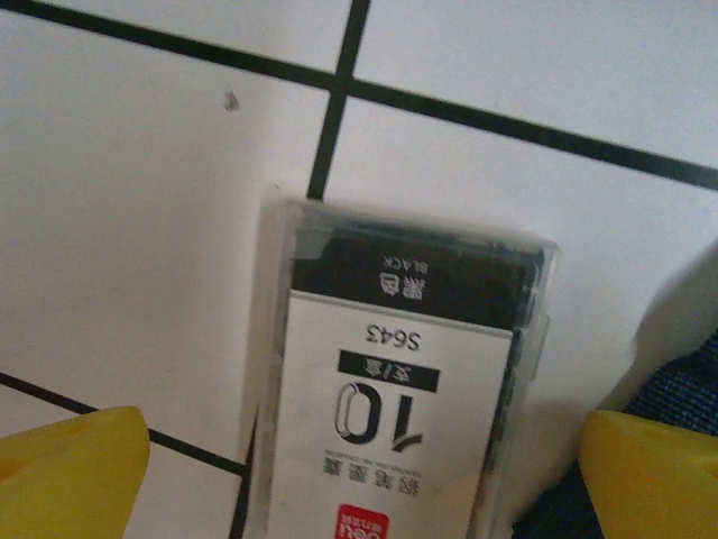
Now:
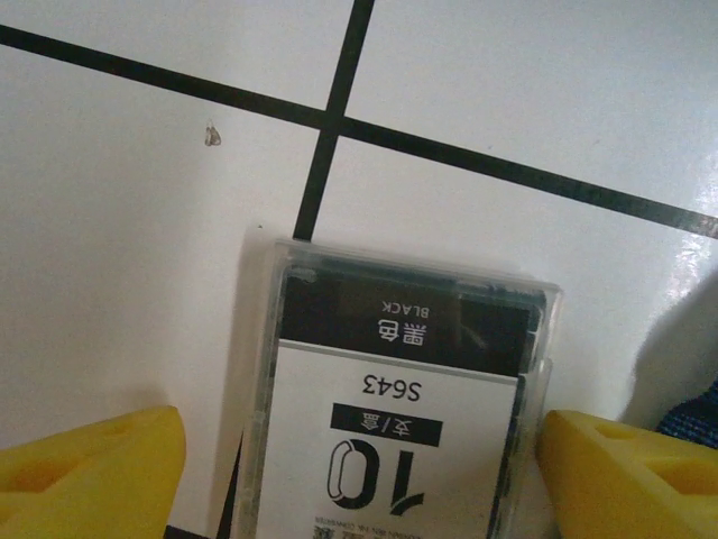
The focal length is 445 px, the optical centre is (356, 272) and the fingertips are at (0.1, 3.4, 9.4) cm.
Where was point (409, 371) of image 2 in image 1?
[409, 322]
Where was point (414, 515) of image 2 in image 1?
[413, 453]
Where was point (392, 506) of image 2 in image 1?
[393, 444]
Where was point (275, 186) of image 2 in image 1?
[289, 148]
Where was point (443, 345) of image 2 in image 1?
[442, 299]
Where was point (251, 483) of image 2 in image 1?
[270, 418]
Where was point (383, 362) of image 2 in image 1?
[384, 313]
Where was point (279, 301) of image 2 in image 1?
[291, 256]
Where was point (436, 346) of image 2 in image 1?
[435, 300]
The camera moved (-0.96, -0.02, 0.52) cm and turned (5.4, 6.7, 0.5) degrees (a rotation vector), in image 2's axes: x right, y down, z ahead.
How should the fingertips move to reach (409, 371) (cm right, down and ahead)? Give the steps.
In image 1: (409, 322)
Lens distortion: small
Without the rotation = (409, 322) rotated by (-5.4, -6.7, -0.5) degrees = (358, 364)
Parallax in x = 358 - 409 = -51 px
Pixels from centre = 358 - 356 = 2 px
Depth = (focal length × move right - pixels from centre × move ahead) / parallax = (445 × (-0.96) - 2 × 0.52) / (-51) = (-427.2 - 1.04) / (-51) = -428.24 / (-51) = 8.4 cm
Right of the camera = (x - centre x) × depth / focal length = (409 - 356) × 8.4 / 445 = 1.0 cm
Down from the camera = (y - centre y) × depth / focal length = (371 - 272) × 8.4 / 445 = 1.9 cm
Offset = (right, down, depth) - fingertips = (1.0, 1.9, 8.4) - (0.1, 3.4, 9.4) = (0.9, -1.5, -1.0) cm
Between the fingers? no
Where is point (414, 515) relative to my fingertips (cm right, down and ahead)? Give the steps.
In image 1: (413, 453)
Lens distortion: small
Without the rotation = (413, 453) rotated by (-5.4, -6.7, -0.5) degrees = (364, 502)
Parallax in x = 364 - 414 = -50 px
Pixels from centre = 364 - 356 = 8 px
Depth = (focal length × move right - pixels from centre × move ahead) / parallax = (445 × (-0.96) - 8 × 0.52) / (-50) = (-427.2 - 4.16) / (-50) = -431.36 / (-50) = 8.6 cm
Right of the camera = (x - centre x) × depth / focal length = (414 - 356) × 8.6 / 445 = 1.1 cm
Down from the camera = (y - centre y) × depth / focal length = (515 - 272) × 8.6 / 445 = 4.7 cm
Offset = (right, down, depth) - fingertips = (1.1, 4.7, 8.6) - (0.1, 3.4, 9.4) = (1.0, 1.3, -0.8) cm
Between the fingers? yes
